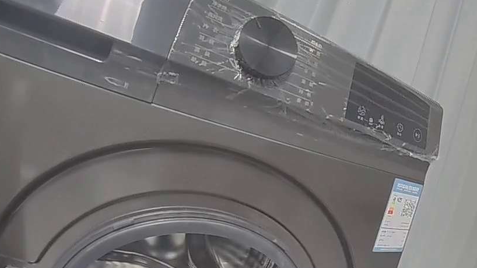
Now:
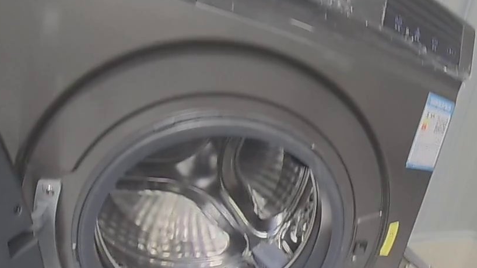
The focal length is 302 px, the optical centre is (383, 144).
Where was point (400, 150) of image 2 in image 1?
[366, 237]
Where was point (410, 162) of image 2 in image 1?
[378, 247]
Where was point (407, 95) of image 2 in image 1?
[371, 185]
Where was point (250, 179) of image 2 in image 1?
[219, 251]
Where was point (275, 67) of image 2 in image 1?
[235, 165]
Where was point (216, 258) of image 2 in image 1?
out of view
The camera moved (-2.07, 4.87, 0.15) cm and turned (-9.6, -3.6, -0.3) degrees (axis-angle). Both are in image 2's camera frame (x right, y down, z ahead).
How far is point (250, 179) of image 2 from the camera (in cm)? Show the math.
Match in image 1: (219, 251)
Lens distortion: too large to triangulate
Depth by eye ≈ 60.3 cm
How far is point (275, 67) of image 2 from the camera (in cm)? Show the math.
Match in image 1: (235, 165)
Lens distortion: too large to triangulate
Depth by eye ≈ 28.7 cm
